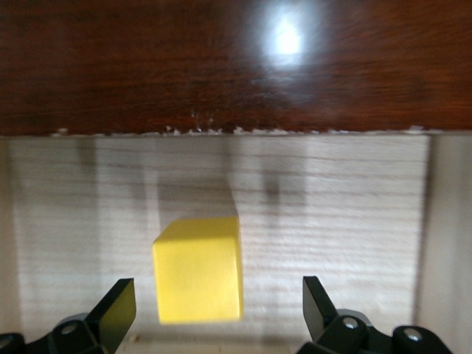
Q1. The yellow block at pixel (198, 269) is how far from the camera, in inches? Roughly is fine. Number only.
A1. 6

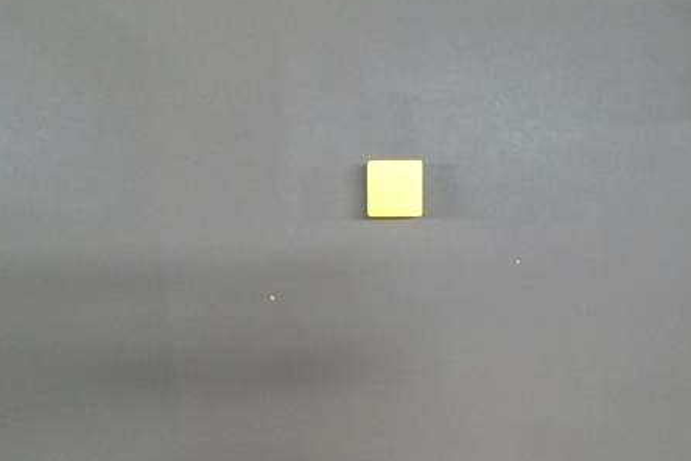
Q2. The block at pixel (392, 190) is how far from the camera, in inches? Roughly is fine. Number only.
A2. 22

